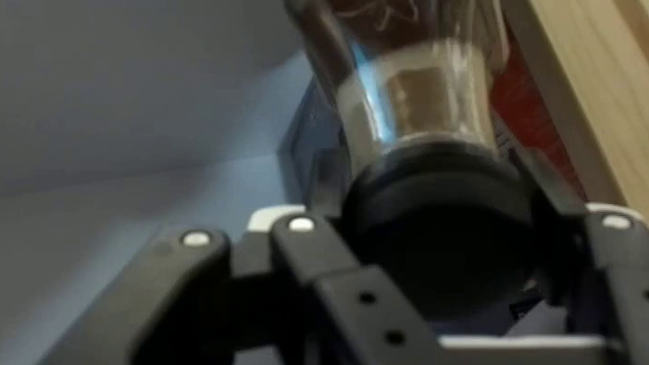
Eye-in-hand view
Given the spot at pixel [648, 196] and the spot at pixel [17, 179], the farther one from the lens is the spot at pixel [17, 179].
The distance from the camera to the spot at pixel [252, 198] is 52.2cm.
The 3D distance between the spot at pixel [191, 59] and the spot at pixel [265, 179] comes to 15.9cm.
The vector from the spot at pixel [648, 196] to the spot at pixel [252, 198] has a length of 33.2cm.
Measured in 3D, the distance from the spot at pixel [444, 72] to the spot at pixel [524, 104] is 13.5cm.
The spot at pixel [191, 59] sits 39.0cm from the camera.
Between the spot at pixel [265, 179] and the spot at pixel [524, 104], the nearer to the camera turns out to be the spot at pixel [524, 104].
Measured from the camera, the spot at pixel [444, 72] is 15.8cm away.
